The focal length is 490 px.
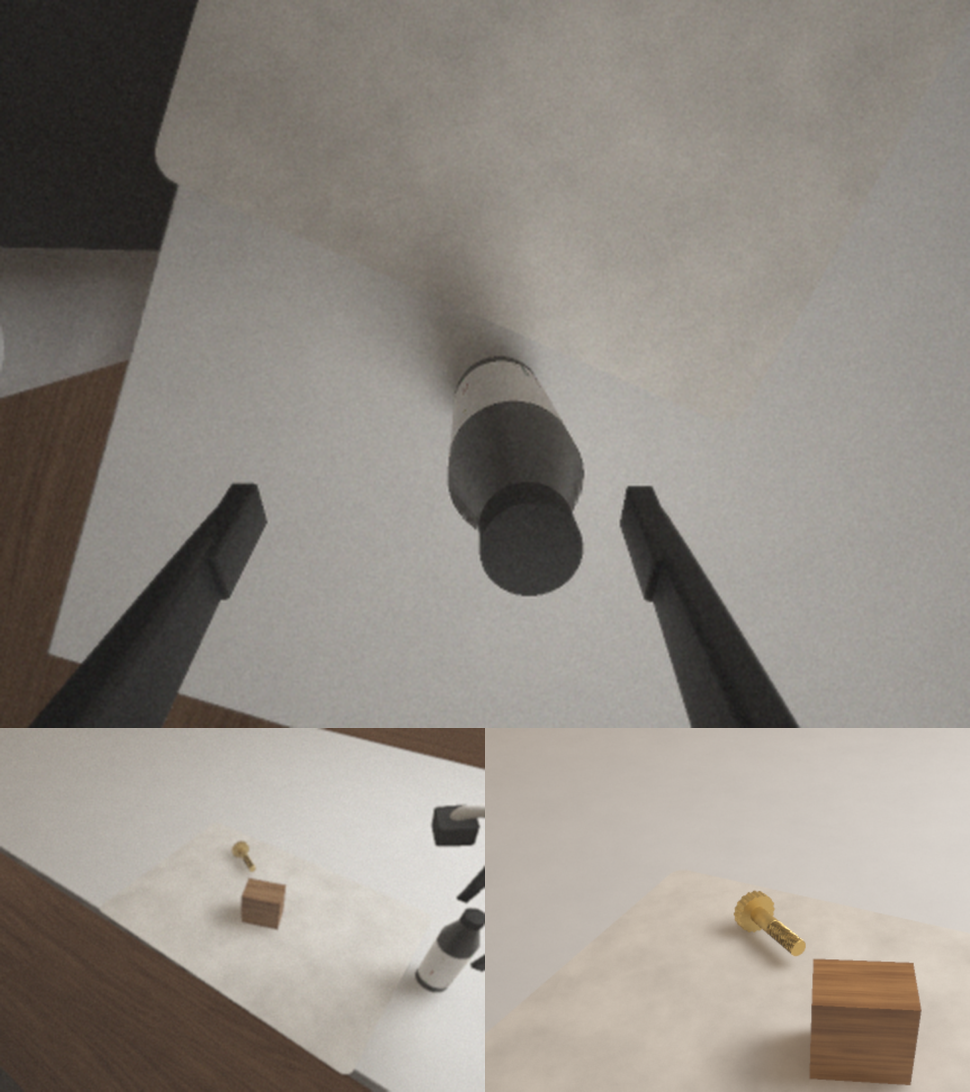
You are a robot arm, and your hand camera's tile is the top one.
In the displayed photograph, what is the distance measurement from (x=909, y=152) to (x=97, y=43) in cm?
81.1

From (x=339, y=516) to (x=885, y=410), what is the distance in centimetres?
34.4

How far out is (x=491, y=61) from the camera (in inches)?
10.07

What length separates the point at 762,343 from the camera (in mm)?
292

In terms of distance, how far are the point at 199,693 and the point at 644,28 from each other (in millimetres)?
487

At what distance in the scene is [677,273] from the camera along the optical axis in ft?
0.924

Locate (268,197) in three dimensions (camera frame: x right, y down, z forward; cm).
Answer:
(-11.7, -8.9, 26.6)

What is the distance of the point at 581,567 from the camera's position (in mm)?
319

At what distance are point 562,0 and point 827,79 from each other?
0.147 metres

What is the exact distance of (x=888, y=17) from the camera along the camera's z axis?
10.15 inches

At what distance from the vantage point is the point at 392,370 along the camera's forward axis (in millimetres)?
288

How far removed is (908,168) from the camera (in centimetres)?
27.4

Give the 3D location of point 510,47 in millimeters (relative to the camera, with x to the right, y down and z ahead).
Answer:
(13, -163, 255)

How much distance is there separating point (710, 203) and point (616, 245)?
56 millimetres

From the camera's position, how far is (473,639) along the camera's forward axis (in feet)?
1.076

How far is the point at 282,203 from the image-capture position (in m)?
0.266

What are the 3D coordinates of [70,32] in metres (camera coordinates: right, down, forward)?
(-0.465, -0.370, 0.548)
